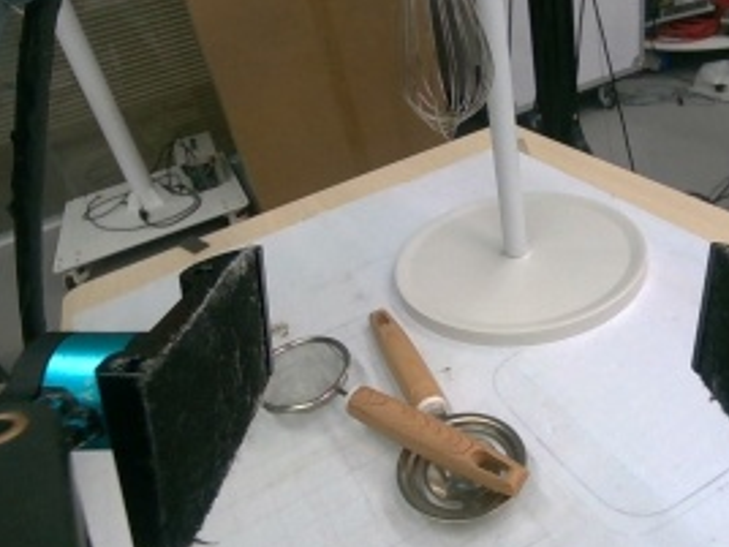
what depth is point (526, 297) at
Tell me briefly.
0.44 m, roughly.
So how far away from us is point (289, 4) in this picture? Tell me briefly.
That's 1.81 m.
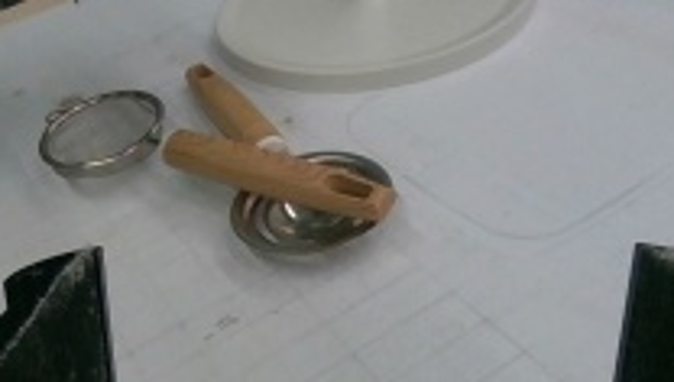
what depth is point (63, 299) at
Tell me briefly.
0.08 m, roughly.
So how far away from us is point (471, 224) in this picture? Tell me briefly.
That's 0.31 m.
